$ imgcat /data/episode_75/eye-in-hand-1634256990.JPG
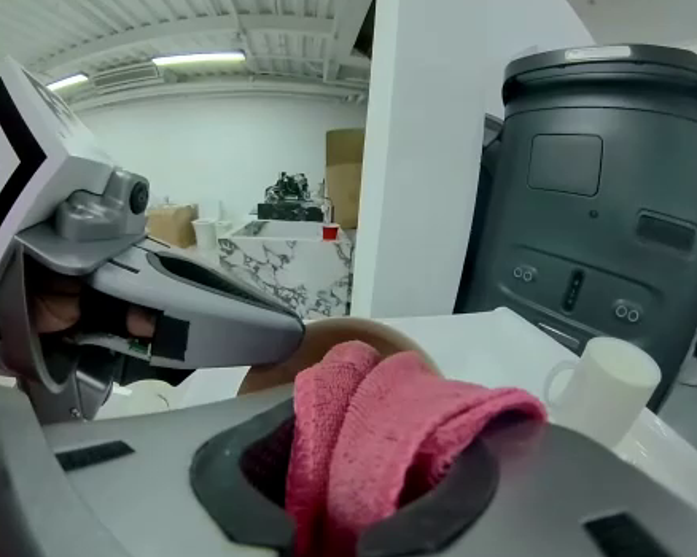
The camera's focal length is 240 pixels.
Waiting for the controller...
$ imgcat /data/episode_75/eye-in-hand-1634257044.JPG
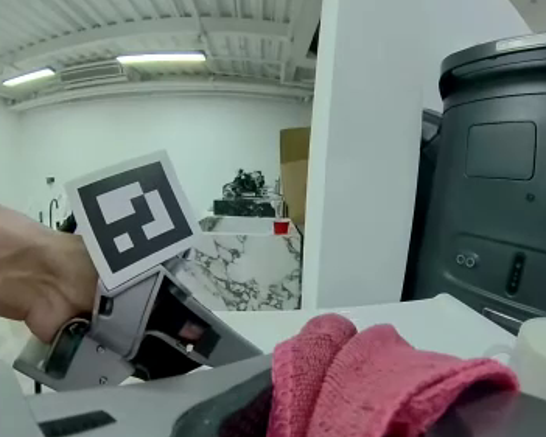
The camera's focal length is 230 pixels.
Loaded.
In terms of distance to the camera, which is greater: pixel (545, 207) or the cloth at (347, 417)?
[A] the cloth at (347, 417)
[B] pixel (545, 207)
[B]
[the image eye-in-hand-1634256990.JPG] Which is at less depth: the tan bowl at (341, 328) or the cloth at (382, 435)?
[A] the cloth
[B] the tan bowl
[A]
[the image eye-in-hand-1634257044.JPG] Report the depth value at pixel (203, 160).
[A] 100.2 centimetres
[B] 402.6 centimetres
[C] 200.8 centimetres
[B]
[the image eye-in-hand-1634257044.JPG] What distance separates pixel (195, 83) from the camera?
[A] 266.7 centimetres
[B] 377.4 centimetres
[B]
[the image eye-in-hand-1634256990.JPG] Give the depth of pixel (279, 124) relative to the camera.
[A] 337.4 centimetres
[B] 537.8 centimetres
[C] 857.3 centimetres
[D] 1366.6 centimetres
[A]
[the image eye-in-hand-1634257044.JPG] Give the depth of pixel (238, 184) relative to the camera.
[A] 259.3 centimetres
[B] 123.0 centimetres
[A]
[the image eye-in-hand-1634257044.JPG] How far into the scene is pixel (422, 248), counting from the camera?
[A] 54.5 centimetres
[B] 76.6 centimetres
[A]
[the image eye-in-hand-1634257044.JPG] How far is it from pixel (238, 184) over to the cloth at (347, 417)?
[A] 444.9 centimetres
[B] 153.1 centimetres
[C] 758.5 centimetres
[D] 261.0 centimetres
[D]
